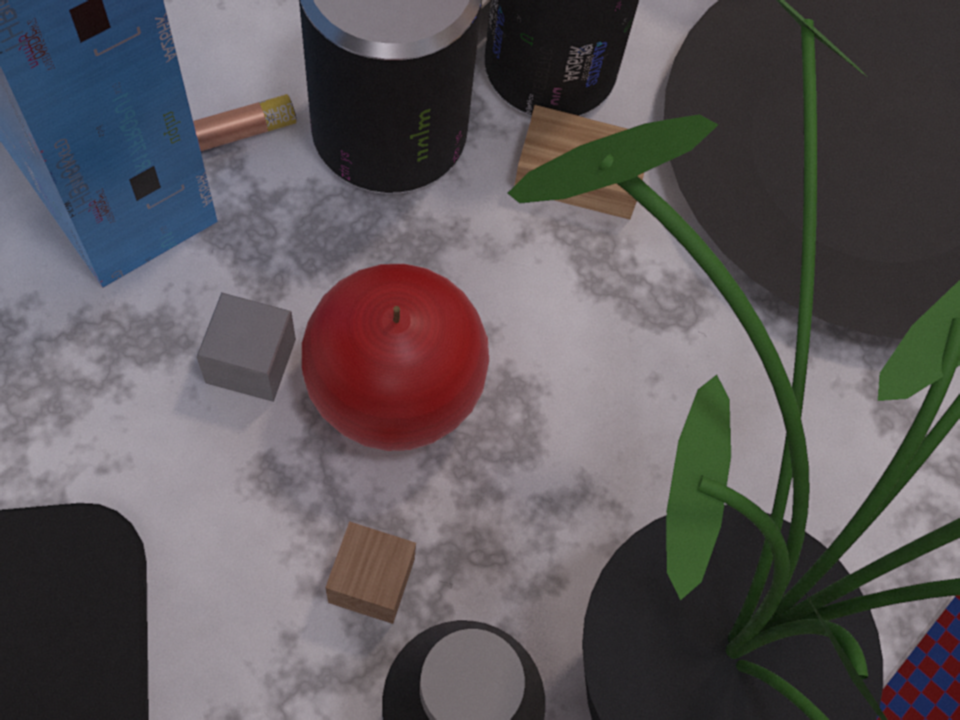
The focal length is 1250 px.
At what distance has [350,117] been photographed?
20.81 inches

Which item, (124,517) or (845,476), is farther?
(845,476)

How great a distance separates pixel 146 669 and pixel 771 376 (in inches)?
12.28

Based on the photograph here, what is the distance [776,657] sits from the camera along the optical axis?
419 millimetres

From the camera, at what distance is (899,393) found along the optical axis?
289 millimetres

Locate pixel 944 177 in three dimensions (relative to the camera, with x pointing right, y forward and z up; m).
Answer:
(0.224, 0.605, 0.088)

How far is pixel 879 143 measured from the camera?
0.610 meters

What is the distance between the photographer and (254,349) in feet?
1.690

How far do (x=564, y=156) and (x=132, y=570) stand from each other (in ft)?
0.997

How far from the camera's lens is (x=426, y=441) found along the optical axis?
0.502m

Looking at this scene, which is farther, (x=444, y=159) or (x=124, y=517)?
(x=444, y=159)

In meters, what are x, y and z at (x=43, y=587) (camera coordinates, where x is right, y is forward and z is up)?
(-0.171, 0.492, -0.089)

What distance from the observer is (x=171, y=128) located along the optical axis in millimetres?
492

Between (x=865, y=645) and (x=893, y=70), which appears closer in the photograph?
(x=865, y=645)

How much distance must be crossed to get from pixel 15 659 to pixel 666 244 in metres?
0.331

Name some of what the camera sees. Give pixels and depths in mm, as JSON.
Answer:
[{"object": "battery", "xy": [245, 122], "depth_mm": 578}, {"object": "block", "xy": [247, 346], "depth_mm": 515}]

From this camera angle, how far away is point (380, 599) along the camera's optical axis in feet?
1.579

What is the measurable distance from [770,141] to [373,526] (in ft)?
0.879
